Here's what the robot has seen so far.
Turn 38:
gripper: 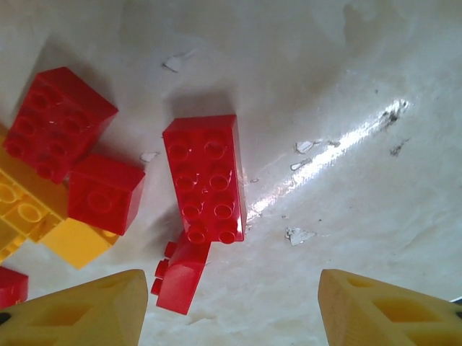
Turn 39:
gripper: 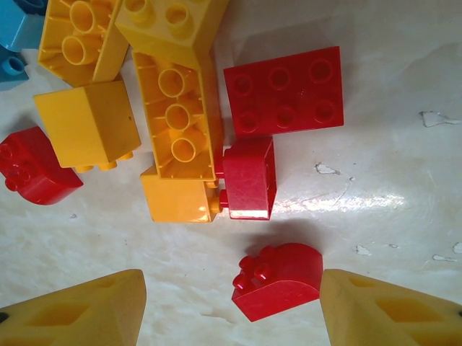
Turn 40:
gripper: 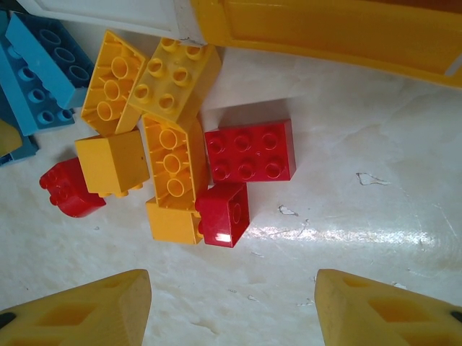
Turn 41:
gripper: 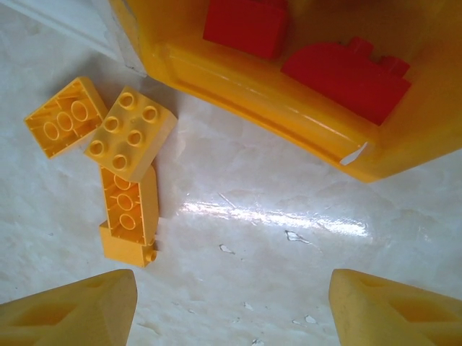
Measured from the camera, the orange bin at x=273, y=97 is 11.5 centimeters away.
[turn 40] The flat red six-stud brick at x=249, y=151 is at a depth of 16.0 centimeters.
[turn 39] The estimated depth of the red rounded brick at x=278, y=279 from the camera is 14.6 centimeters.
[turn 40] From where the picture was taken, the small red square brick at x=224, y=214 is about 16.5 centimeters away.
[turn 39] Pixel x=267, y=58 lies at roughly 13.4 centimeters from the camera.
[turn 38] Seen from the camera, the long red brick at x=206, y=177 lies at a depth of 13.3 centimeters.
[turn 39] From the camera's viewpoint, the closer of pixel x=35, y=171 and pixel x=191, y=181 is pixel x=191, y=181.
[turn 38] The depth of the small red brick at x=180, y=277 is 15.1 centimeters.
